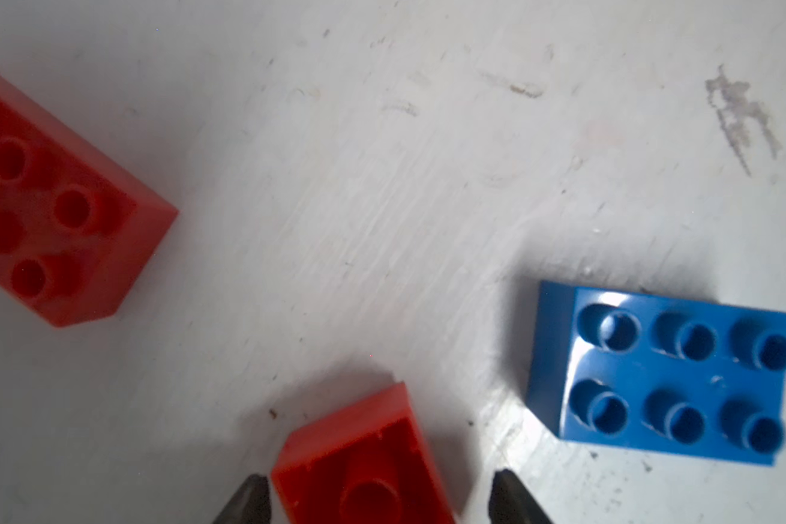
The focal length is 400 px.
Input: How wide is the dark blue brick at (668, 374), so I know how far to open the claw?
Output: 31mm
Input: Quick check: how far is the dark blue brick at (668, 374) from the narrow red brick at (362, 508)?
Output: 72mm
